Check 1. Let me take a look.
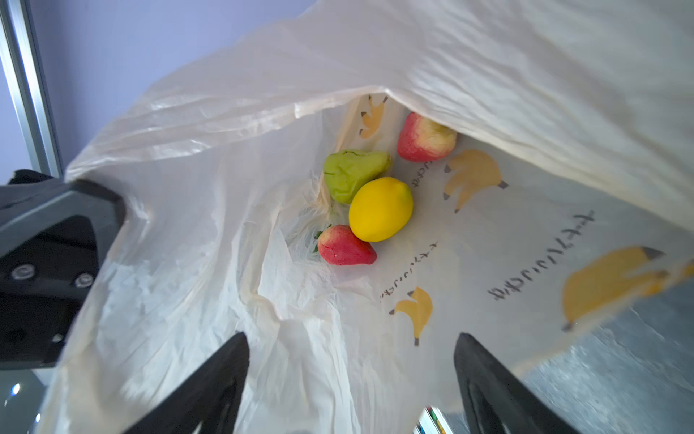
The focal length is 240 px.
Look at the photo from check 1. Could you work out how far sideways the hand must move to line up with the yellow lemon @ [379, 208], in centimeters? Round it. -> 3 cm to the right
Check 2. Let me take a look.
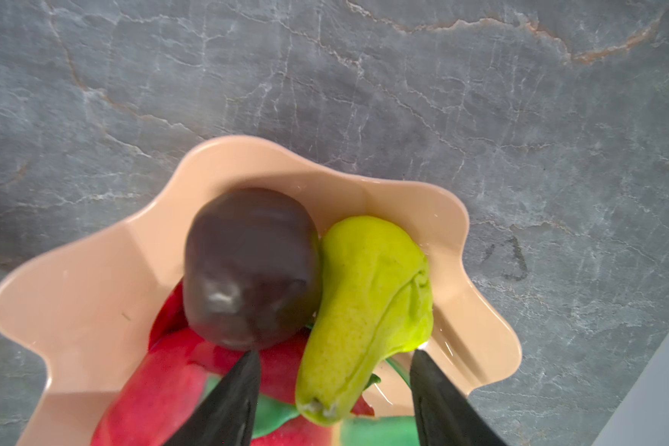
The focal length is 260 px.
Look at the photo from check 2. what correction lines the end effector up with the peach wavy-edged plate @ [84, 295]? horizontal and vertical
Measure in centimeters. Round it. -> 11 cm to the left; 1 cm up
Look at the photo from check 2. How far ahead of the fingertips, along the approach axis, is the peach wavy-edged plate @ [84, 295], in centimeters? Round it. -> roughly 3 cm
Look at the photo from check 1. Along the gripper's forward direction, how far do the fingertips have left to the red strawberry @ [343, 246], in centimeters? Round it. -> roughly 18 cm
